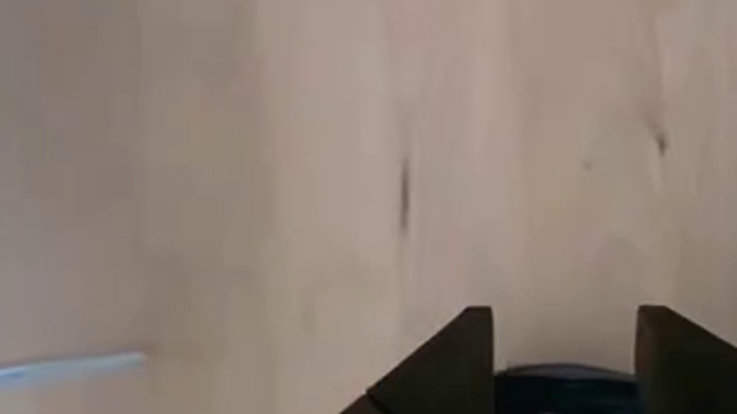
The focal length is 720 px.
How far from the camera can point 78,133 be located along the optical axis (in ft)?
0.923

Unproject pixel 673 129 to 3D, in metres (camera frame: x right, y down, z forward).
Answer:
(0.101, -0.026, 0.225)

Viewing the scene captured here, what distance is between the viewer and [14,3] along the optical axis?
0.293 m

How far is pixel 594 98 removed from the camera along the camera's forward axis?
23.2cm

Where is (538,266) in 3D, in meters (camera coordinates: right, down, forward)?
(0.057, 0.020, 0.233)

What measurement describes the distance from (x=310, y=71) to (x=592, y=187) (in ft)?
0.348

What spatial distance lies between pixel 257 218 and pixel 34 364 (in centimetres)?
9.8

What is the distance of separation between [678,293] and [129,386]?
193 millimetres

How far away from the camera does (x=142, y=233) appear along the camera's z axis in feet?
0.890

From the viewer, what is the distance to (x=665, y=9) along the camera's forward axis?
0.229m

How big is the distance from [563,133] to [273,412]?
13.7 centimetres

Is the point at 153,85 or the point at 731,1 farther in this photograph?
the point at 153,85

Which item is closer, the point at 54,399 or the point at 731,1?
the point at 731,1

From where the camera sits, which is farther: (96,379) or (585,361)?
(96,379)

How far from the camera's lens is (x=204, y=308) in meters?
0.263

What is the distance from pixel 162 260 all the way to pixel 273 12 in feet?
0.318

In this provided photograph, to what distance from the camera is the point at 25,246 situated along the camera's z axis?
0.926 feet

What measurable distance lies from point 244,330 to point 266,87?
3.39 inches

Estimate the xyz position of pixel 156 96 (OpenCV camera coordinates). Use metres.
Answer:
(-0.075, -0.040, 0.274)

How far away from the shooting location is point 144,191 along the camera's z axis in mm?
272

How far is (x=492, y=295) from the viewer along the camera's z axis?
0.776 feet
